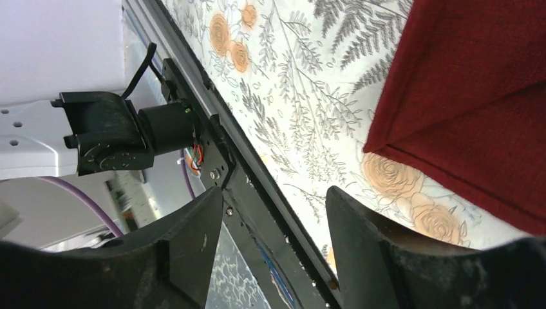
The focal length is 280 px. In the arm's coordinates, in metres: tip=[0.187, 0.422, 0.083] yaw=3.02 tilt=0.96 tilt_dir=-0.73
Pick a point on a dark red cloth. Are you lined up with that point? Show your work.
Dark red cloth: at (460, 123)
Spot straight below the gripper: (356, 156)
Error right in the picture ≈ 0.061 m
Error up in the picture ≈ 0.038 m
Picture right, in the arm's axes = (cos(yaw), sin(yaw)) = (cos(3.02), sin(3.02)) = (-0.993, 0.121)
Picture up, in the arm's axes = (-sin(yaw), cos(yaw)) = (-0.121, -0.993)
Move = error right * picture right + error up * picture up = 0.061 * (-0.993, 0.121) + 0.038 * (-0.121, -0.993) = (-0.065, -0.030) m
Target = tip + move = (0.187, 0.422) + (-0.065, -0.030) = (0.122, 0.392) m
Length of the move = sqrt((-0.065)^2 + (-0.030)^2) = 0.072 m
Lined up (within 0.02 m)? 0.072 >= 0.02, so no
